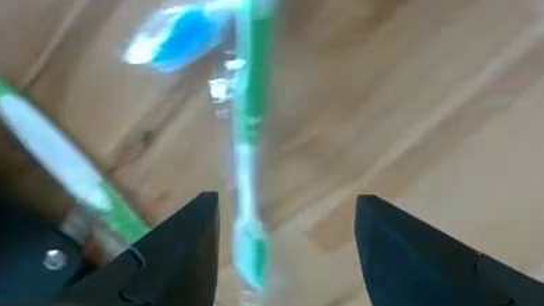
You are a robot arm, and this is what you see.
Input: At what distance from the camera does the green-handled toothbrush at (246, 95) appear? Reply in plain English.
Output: The z-distance from the camera to the green-handled toothbrush at (246, 95) is 16.3 centimetres.
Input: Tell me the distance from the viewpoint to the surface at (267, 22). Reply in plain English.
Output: The estimated depth of the surface at (267, 22) from the camera is 15.1 centimetres.
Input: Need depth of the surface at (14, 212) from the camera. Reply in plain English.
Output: From the lens, the surface at (14, 212) is about 17.0 centimetres away.
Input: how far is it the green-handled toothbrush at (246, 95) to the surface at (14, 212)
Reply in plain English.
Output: The Euclidean distance from the green-handled toothbrush at (246, 95) to the surface at (14, 212) measures 10.2 centimetres.
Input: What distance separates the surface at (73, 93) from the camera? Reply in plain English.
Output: The camera is separated from the surface at (73, 93) by 16.7 centimetres.
